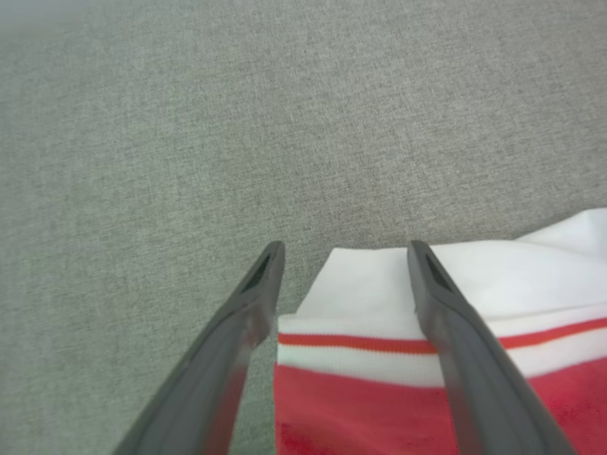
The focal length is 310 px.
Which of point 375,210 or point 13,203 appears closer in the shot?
point 375,210

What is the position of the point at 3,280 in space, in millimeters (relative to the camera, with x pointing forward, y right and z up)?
(147, -133, -23)

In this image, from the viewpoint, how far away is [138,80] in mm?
157

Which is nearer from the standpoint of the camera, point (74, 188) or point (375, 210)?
point (375, 210)

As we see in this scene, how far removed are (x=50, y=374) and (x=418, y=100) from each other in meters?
0.196

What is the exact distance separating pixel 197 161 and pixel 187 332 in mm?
73

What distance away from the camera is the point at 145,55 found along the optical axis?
0.514ft

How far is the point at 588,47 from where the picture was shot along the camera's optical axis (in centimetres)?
12.8

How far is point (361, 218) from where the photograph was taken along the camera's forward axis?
12.7 cm

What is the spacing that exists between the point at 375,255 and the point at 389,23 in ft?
0.386

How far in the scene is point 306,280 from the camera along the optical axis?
125mm

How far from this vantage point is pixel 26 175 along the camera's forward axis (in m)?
0.155

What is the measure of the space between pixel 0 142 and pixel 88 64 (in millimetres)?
60

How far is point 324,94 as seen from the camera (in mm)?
141

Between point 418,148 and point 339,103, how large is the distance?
0.042 metres

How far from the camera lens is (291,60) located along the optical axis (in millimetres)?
148

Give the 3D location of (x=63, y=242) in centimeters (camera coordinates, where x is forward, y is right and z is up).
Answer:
(14.5, -10.4, -0.7)

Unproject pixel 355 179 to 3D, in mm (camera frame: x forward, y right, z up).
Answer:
(130, 22, 21)

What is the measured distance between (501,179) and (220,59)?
0.144 m

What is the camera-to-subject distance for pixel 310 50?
0.148m
